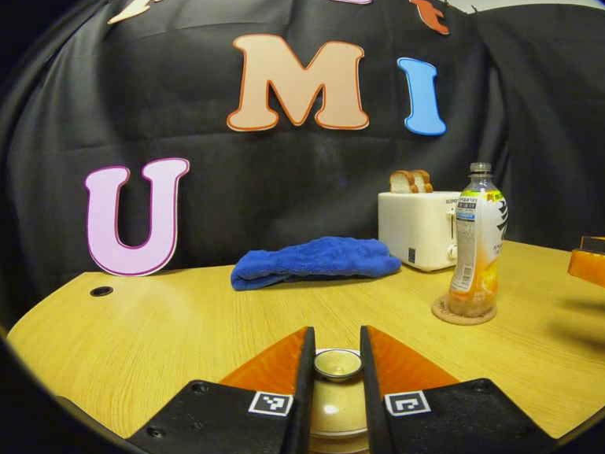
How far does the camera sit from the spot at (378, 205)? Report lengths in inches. 28.9 in or so.
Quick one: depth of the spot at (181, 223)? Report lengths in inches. About 24.3 in from the camera.
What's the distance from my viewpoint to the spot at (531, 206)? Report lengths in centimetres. Close to 81.8 cm.
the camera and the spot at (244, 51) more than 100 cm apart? no
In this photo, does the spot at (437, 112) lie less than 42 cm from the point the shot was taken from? no
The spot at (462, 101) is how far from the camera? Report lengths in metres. I'd estimate 0.746 m.
